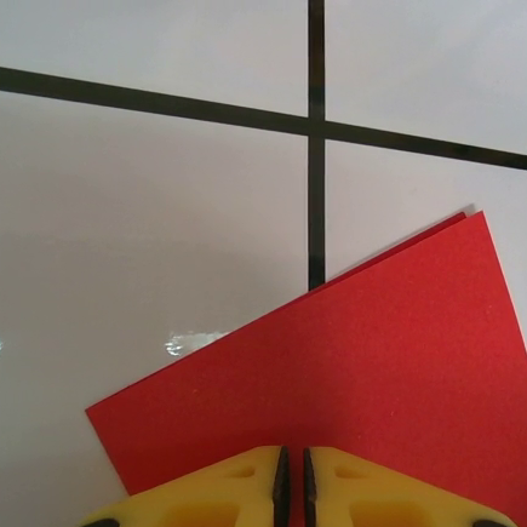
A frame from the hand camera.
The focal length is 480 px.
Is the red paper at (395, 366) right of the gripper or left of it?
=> right
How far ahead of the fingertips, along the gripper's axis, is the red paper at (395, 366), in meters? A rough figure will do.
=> approx. 0.02 meters
